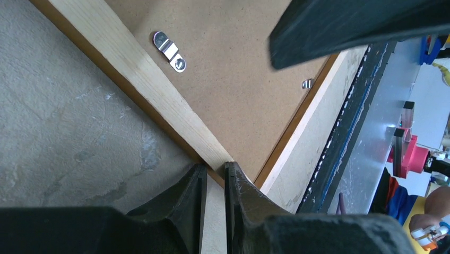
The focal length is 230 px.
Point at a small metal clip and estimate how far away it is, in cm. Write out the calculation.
Pixel: (164, 44)
Edge pixels: (155, 32), (184, 69)
Size in the image = sqrt((184 - 155)**2 + (69 - 32)**2) = 47 px
Real size ~ 2.3 cm
Distance from the camera = focal length * real size / size in the image = 230 * 2.3 / 47 = 11.3 cm
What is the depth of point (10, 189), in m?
0.09
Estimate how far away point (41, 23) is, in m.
0.08
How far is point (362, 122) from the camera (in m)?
0.43
